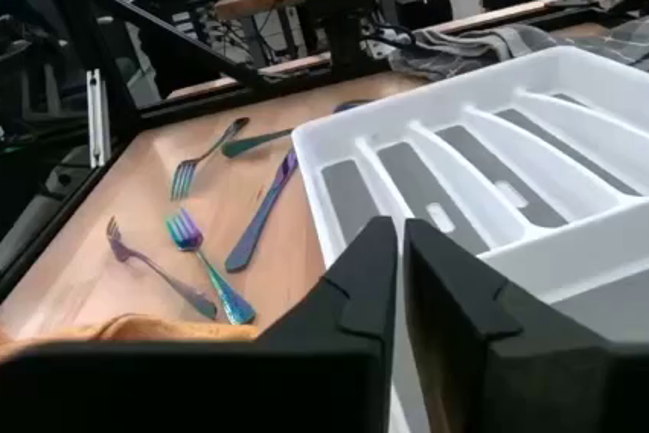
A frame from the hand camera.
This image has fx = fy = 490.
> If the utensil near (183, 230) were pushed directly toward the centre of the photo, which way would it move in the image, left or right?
right
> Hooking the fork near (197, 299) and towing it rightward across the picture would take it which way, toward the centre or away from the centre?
toward the centre
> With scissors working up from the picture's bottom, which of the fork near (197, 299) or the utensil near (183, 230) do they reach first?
the fork
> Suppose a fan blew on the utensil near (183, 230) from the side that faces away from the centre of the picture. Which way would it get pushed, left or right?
right
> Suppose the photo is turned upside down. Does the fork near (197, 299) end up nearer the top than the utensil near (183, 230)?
yes
